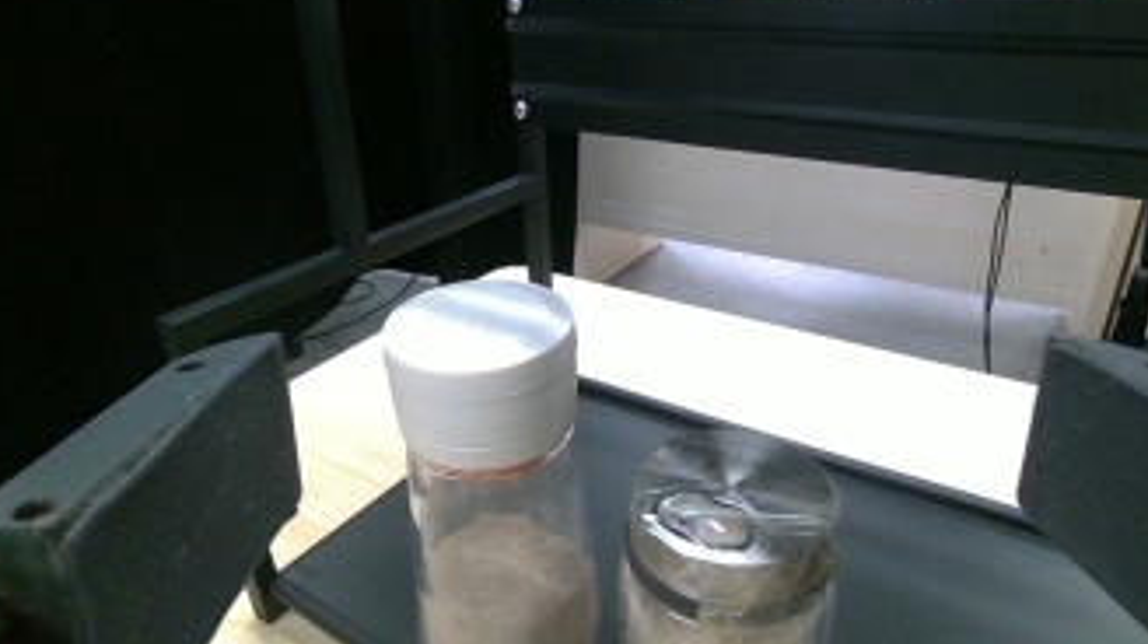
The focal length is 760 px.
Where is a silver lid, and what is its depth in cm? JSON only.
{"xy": [733, 502], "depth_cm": 21.1}
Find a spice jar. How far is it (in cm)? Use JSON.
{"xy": [481, 337], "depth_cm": 23.3}
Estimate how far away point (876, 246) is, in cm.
159.4
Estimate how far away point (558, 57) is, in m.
0.37
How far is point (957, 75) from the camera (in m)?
0.28
